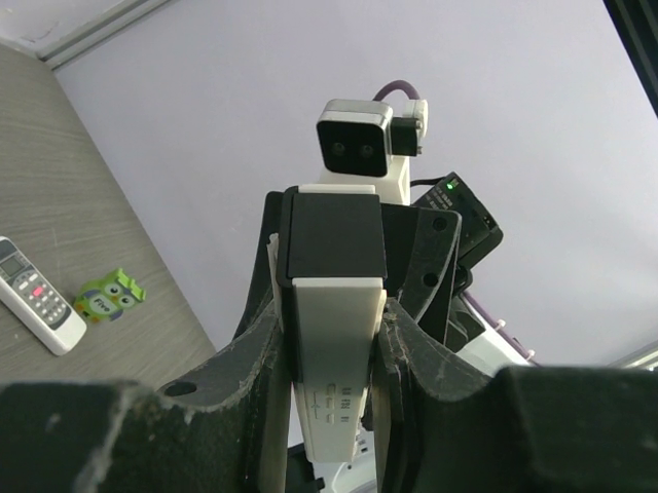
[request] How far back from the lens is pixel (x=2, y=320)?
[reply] Pixel (x=2, y=320) sits about 439 millimeters away.
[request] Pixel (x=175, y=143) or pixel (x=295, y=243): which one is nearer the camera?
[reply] Pretty sure it's pixel (x=295, y=243).
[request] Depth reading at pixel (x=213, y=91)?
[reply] Depth: 821 millimeters.
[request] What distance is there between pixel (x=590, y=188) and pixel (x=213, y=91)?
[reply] approx 725 millimeters
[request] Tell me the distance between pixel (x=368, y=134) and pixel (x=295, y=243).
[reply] The distance is about 172 millimeters.
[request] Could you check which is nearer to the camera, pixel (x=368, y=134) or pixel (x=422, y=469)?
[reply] The closer one is pixel (x=422, y=469).
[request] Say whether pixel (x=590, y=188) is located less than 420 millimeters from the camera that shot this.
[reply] no
